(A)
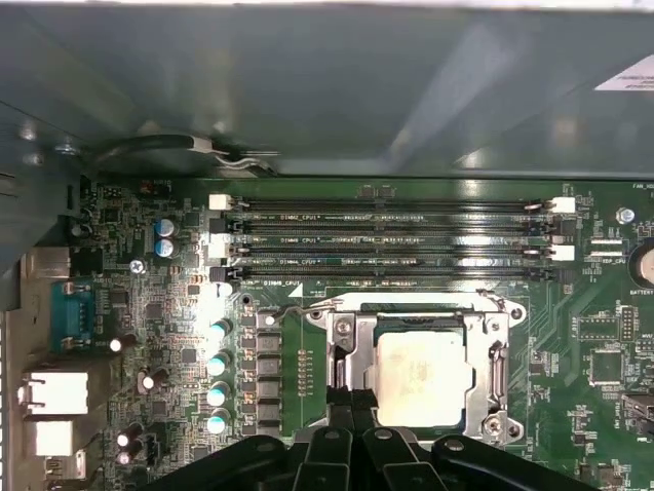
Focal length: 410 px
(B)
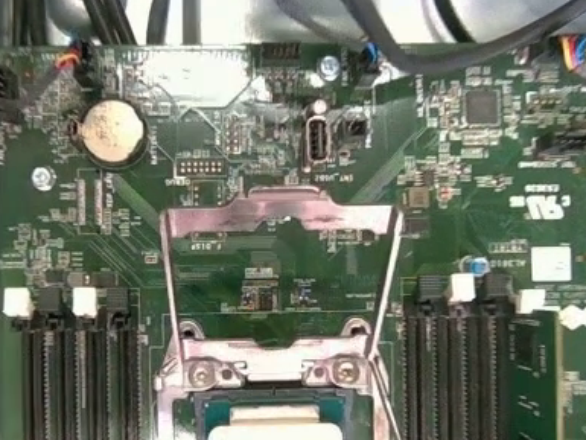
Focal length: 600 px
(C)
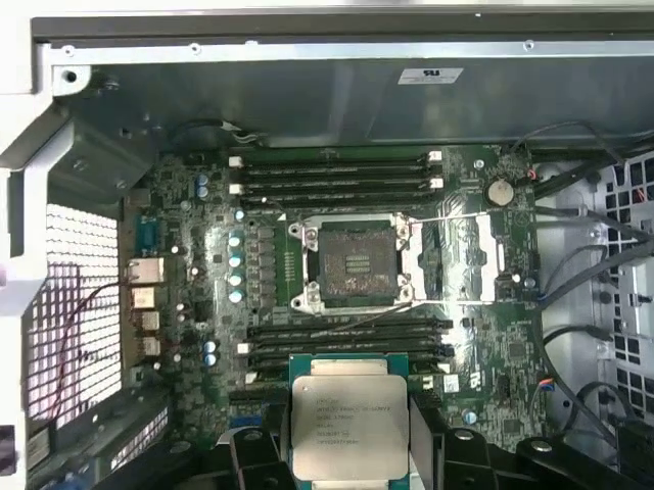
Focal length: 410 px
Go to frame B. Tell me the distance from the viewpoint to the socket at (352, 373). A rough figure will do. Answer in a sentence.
The depth is 19 centimeters.
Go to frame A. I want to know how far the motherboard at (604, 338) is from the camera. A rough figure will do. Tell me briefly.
Roughly 19 centimeters from the viewpoint.
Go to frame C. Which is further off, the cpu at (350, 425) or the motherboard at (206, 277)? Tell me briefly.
The motherboard.
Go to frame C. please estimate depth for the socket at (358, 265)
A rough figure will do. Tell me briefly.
Roughly 31 centimeters.
